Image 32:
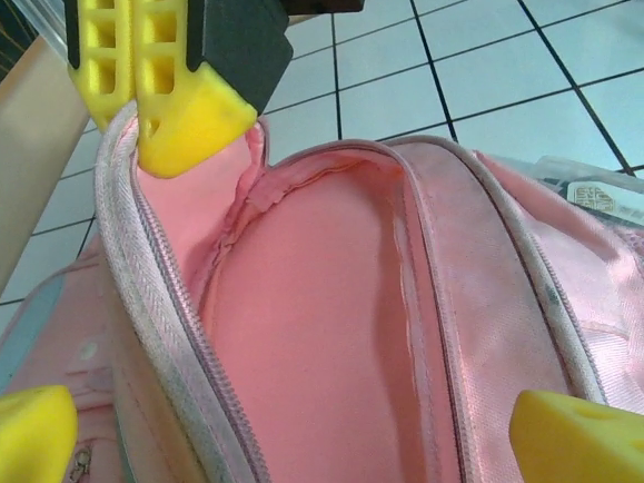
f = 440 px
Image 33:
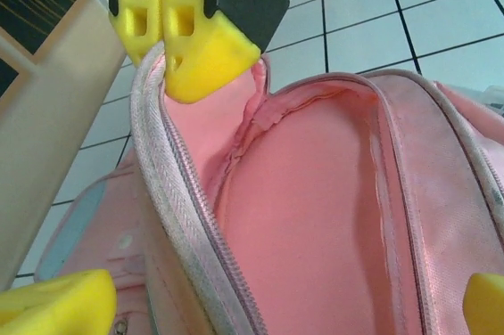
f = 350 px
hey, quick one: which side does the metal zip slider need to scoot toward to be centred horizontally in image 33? right
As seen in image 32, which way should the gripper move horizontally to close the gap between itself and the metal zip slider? left
